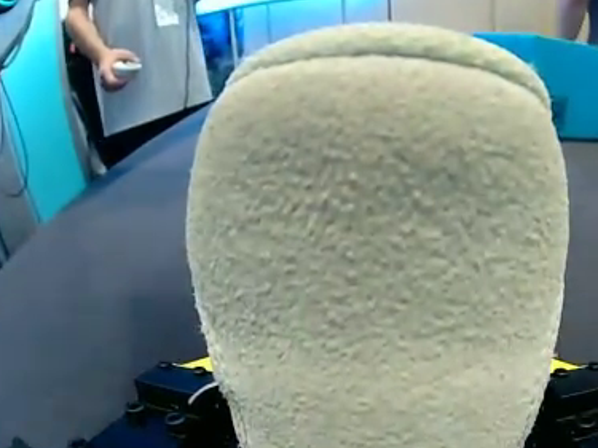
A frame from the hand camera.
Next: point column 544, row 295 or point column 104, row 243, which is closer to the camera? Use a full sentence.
In the comparison between point column 544, row 295 and point column 104, row 243, the closer to the camera is point column 544, row 295.
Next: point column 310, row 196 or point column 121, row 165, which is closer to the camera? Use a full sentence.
In the comparison between point column 310, row 196 and point column 121, row 165, the closer to the camera is point column 310, row 196.
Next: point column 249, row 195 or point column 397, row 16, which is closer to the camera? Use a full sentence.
In the comparison between point column 249, row 195 and point column 397, row 16, the closer to the camera is point column 249, row 195.
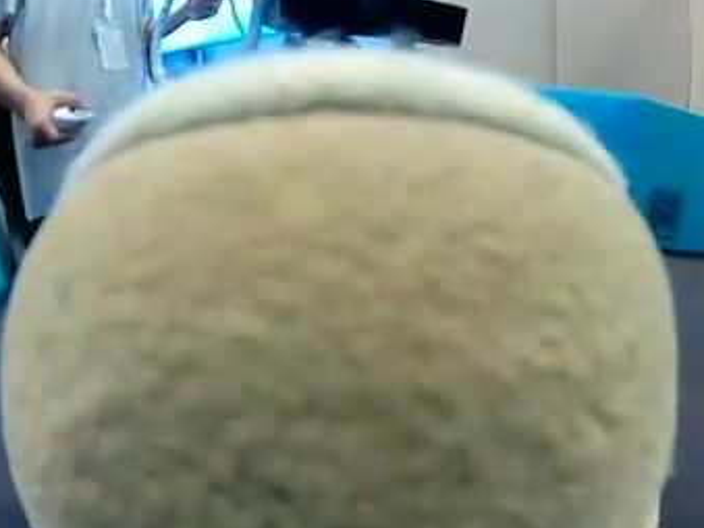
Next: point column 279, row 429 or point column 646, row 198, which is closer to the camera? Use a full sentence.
In the comparison between point column 279, row 429 and point column 646, row 198, the closer to the camera is point column 279, row 429.
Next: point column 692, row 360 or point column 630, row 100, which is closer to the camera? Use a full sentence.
In the comparison between point column 692, row 360 and point column 630, row 100, the closer to the camera is point column 692, row 360.
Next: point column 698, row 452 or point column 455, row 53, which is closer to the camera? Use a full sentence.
In the comparison between point column 698, row 452 and point column 455, row 53, the closer to the camera is point column 698, row 452.
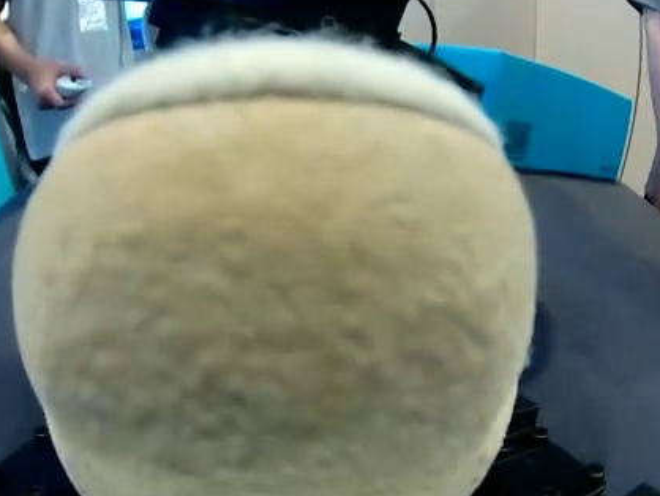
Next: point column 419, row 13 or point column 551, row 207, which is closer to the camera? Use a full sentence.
In the comparison between point column 419, row 13 and point column 551, row 207, the closer to the camera is point column 551, row 207.
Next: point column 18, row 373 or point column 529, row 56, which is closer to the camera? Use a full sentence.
In the comparison between point column 18, row 373 and point column 529, row 56, the closer to the camera is point column 18, row 373.
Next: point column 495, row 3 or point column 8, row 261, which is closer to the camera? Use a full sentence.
In the comparison between point column 495, row 3 and point column 8, row 261, the closer to the camera is point column 8, row 261.
